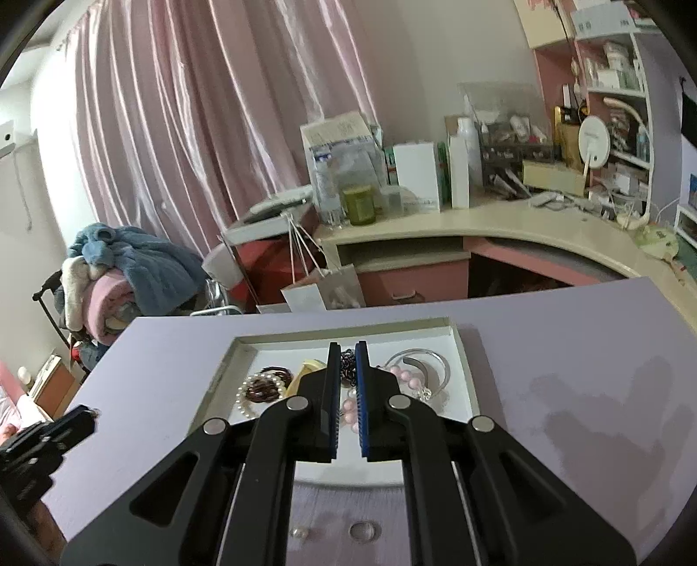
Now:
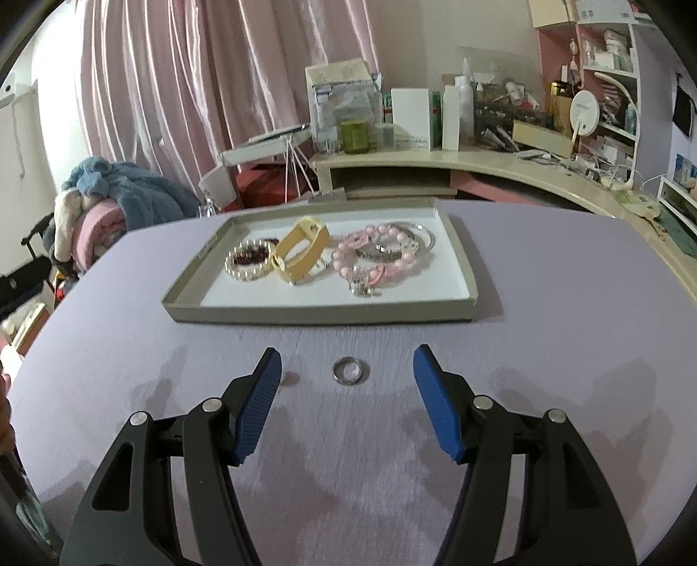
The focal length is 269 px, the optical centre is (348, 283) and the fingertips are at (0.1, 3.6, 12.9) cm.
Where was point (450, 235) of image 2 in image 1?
[464, 367]
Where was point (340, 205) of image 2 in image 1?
[351, 327]
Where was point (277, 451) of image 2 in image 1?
out of view
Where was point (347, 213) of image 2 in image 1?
[358, 337]
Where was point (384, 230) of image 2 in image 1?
[397, 374]
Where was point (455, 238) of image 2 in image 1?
[470, 376]
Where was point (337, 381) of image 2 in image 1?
[352, 539]
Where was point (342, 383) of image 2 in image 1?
[356, 541]
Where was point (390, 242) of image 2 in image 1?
[403, 382]
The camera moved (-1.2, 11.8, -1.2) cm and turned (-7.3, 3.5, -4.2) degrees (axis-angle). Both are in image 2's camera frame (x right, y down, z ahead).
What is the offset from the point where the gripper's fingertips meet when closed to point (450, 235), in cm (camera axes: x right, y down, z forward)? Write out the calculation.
In image 1: (464, 367)
Lens distortion: too large to triangulate
Estimated depth ≈ 27.3 cm
Right of the camera ≈ 11.1 cm
Down from the camera ≈ -5.1 cm
From the fingertips = (right, down, depth) − fingertips = (11.1, -5.1, 27.3) − (0.1, 3.6, 12.9) = (11.0, -8.7, 14.4) cm
Would closing now pinch that exact spot? no
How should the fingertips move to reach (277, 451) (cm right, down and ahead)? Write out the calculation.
In image 1: out of view, so can't triangulate
Estimated depth ≈ 14.4 cm
Right of the camera ≈ -4.5 cm
Down from the camera ≈ 10.8 cm
From the fingertips = (right, down, depth) − fingertips = (-4.5, 10.8, 14.4) − (0.1, 3.6, 12.9) = (-4.6, 7.2, 1.5) cm
Would closing now pinch that exact spot? no
